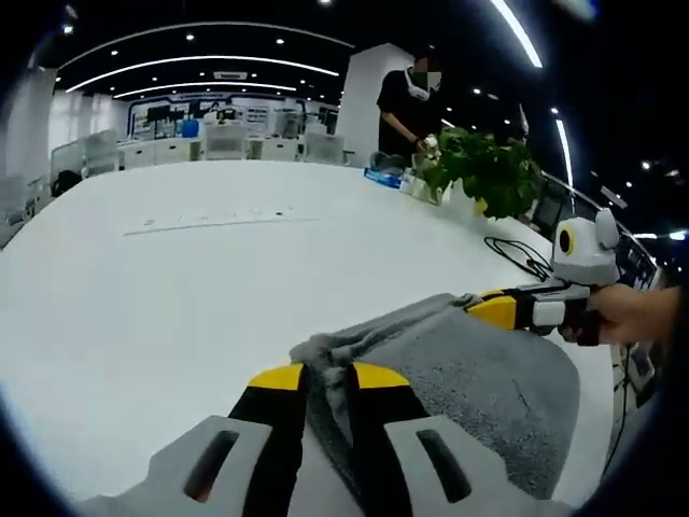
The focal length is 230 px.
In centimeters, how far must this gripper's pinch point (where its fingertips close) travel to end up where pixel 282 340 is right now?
4.4

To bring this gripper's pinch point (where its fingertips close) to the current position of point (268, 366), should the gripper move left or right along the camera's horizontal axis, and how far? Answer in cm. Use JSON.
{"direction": "left", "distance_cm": 4.1}

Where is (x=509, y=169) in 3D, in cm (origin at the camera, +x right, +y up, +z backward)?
(43.4, 23.3, -41.8)

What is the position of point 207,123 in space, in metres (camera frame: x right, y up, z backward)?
(-1.690, 1.806, -2.210)

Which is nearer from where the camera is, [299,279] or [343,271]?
[299,279]

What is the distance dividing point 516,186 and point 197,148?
2728mm

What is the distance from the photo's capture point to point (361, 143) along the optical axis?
2968mm

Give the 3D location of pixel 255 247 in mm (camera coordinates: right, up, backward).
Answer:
(-93, 17, -249)

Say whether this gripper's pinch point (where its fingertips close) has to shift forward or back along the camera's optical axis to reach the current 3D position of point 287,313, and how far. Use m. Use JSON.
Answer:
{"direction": "forward", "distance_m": 0.050}

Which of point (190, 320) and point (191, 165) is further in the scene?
point (191, 165)

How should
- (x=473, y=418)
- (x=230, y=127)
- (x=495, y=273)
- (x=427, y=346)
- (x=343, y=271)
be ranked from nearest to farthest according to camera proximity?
1. (x=473, y=418)
2. (x=427, y=346)
3. (x=343, y=271)
4. (x=495, y=273)
5. (x=230, y=127)

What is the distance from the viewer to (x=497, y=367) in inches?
4.69

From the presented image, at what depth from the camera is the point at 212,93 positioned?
3.999m

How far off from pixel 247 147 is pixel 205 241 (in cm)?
244.6

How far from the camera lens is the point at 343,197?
505mm

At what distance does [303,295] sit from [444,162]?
1.790 ft

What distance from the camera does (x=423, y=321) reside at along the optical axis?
0.524 feet

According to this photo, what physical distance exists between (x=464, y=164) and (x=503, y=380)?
54.7cm

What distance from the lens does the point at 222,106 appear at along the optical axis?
4.321m

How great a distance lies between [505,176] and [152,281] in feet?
2.274

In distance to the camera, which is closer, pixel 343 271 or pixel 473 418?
pixel 473 418

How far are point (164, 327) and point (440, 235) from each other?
0.460 metres

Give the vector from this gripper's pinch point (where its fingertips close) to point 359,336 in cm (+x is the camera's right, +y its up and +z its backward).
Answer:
(1.6, 0.4, -1.5)

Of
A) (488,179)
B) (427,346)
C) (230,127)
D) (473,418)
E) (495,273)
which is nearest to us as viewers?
(473,418)

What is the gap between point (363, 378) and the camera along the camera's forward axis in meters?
0.090

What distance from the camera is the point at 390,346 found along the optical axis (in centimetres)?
13.7

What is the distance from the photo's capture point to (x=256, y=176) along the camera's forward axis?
55.2 centimetres
